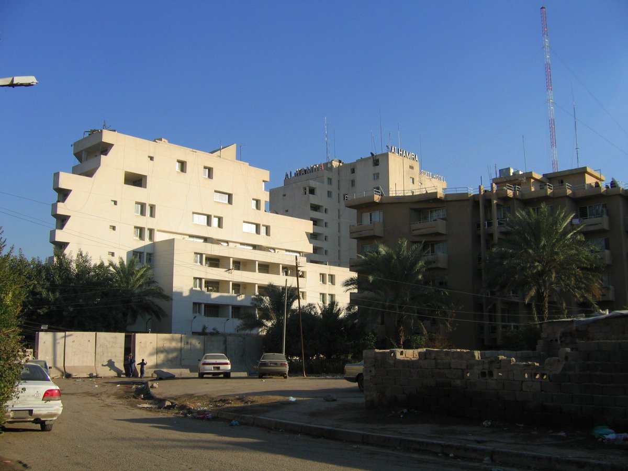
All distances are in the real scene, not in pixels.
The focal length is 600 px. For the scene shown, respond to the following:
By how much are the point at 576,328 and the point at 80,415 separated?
52.9 ft

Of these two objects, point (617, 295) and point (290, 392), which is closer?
point (290, 392)

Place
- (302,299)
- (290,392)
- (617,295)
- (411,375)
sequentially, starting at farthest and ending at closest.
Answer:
(302,299), (617,295), (290,392), (411,375)

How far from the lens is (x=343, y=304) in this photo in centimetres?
7825

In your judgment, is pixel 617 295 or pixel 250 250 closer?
pixel 617 295

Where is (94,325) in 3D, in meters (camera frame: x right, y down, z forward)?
(-18.54, 7.58, 50.75)

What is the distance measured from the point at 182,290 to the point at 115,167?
14423 millimetres

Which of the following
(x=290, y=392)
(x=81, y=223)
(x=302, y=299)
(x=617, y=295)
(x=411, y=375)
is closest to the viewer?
(x=411, y=375)

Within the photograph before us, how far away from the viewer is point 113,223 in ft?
198

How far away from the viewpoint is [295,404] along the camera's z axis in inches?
682

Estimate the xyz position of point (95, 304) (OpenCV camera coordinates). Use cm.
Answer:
(-1871, 594, 5147)

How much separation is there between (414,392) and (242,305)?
51173 mm

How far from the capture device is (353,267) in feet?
187

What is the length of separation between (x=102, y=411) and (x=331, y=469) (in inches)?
435

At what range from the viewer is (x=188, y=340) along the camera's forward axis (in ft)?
152

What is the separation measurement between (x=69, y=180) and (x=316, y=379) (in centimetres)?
3607

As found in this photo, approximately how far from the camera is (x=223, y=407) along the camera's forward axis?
17.1 m

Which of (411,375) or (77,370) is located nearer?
(411,375)

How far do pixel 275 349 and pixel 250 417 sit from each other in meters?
34.3

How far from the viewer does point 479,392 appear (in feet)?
42.7

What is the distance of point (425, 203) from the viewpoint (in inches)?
2156

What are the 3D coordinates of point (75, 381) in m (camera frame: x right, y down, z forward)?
(-13.36, 8.18, 33.62)

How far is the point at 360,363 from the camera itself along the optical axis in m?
25.0
